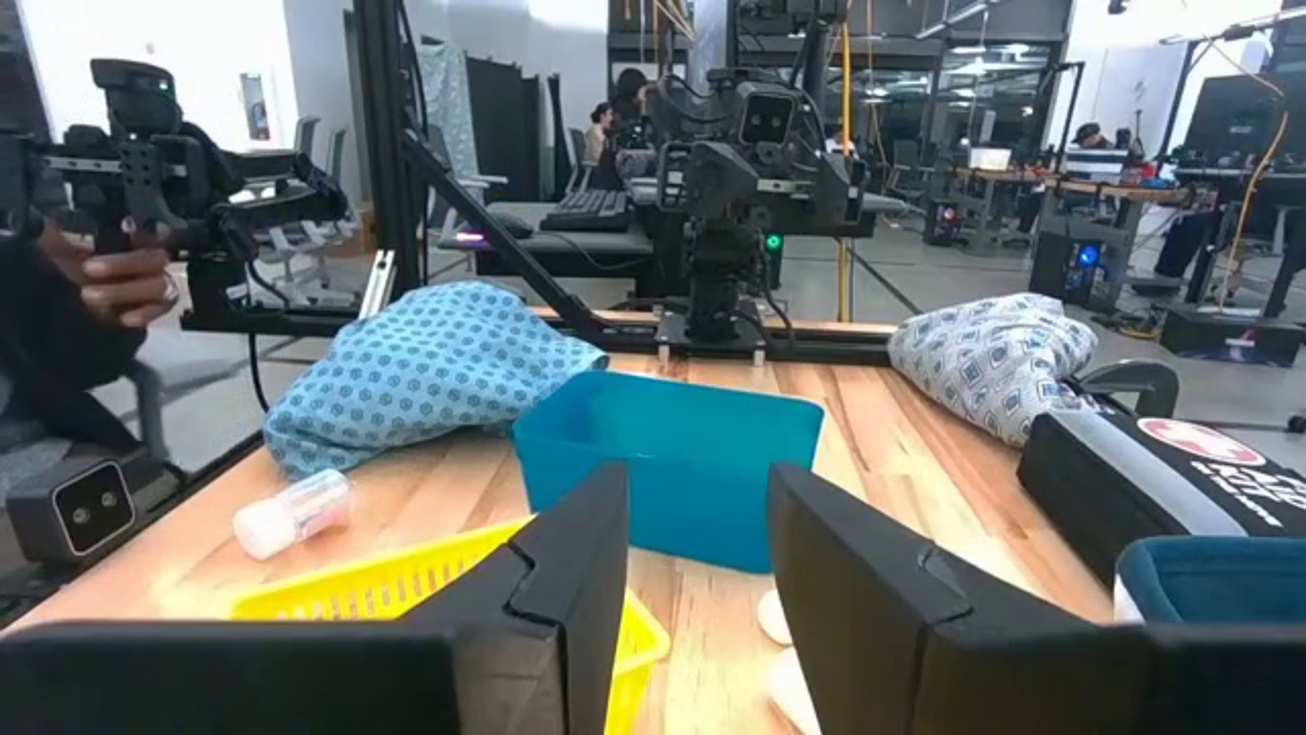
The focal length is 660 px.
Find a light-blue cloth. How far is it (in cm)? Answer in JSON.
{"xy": [433, 368], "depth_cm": 49.4}
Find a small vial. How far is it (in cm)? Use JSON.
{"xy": [311, 507], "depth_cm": 40.2}
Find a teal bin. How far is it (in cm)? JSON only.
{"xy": [700, 437], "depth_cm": 49.4}
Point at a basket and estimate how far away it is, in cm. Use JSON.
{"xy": [370, 591], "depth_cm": 29.8}
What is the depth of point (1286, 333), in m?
3.260
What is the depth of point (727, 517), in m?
0.376
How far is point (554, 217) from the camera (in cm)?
119.3
